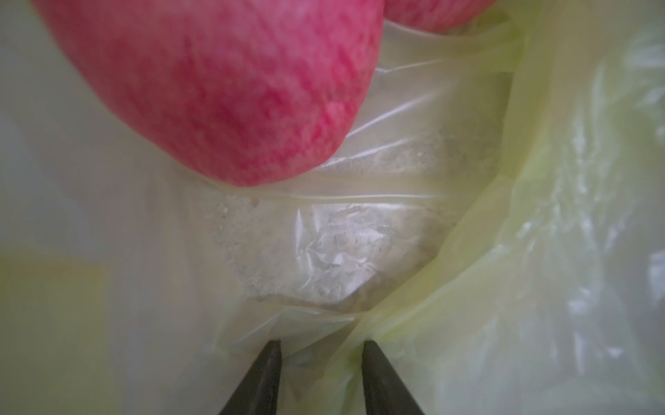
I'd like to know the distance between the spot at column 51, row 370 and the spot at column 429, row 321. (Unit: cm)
14.6 cm
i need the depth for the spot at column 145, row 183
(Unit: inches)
3.5 in
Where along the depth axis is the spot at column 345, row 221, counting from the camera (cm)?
9.3 cm
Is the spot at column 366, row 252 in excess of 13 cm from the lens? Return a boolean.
False
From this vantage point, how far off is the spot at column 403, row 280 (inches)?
3.7 in
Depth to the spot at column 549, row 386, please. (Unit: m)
0.094 m
